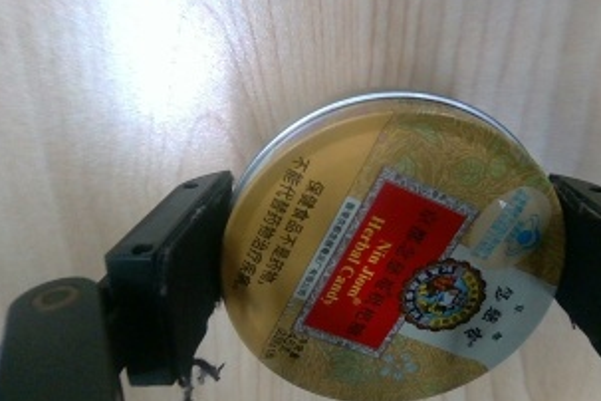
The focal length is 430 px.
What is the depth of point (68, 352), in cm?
5.3
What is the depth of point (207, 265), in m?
0.082
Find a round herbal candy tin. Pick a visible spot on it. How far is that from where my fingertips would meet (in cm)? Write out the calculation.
Where the fingertips would meet: at (376, 205), depth ≈ 11.2 cm
Round herbal candy tin: at (393, 239), depth ≈ 8.2 cm
Forward = object depth − fingertip depth = 8.2 − 11.2 = -3.0 cm
Right of the fingertips ≈ 0.1 cm
Down from the fingertips ≈ 0.5 cm
Distance = √(forward² + right² + down²) = √((-3.0)² + 0.1² + 0.5²) = 3.0 cm
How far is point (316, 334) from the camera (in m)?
0.089
